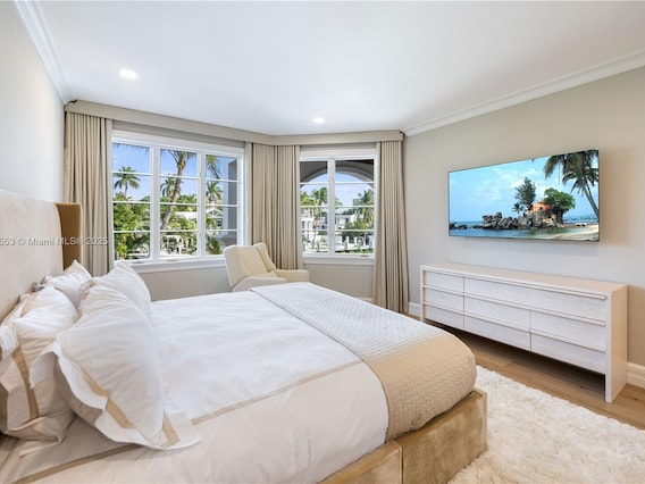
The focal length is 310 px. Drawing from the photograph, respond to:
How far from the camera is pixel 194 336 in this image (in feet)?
5.09

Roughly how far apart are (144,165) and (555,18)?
13.6 ft

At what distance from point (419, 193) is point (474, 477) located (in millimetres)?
3219

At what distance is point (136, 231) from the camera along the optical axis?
374cm

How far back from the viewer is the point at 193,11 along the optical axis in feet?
6.18

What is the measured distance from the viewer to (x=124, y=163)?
3.70 meters

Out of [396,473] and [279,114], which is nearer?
[396,473]

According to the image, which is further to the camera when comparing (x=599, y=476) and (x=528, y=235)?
(x=528, y=235)

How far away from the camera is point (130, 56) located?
2370 mm

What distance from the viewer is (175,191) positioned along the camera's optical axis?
399cm

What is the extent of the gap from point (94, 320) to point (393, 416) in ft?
3.59

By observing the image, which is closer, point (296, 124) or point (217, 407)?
point (217, 407)

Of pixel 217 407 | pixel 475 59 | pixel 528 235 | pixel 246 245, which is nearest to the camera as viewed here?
pixel 217 407

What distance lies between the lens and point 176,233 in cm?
399

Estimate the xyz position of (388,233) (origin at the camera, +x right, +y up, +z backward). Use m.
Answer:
(0.92, 0.12, -4.24)

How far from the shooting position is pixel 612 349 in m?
2.11

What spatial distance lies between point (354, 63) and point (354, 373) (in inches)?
90.3

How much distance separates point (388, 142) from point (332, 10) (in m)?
2.52

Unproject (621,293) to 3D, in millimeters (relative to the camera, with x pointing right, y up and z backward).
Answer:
(2224, -384, -2252)

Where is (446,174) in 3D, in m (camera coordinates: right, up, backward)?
(1.51, 0.82, -3.71)

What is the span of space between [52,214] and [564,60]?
12.3ft

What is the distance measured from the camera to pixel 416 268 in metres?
4.14

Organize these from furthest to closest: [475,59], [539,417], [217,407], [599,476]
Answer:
[475,59]
[539,417]
[599,476]
[217,407]
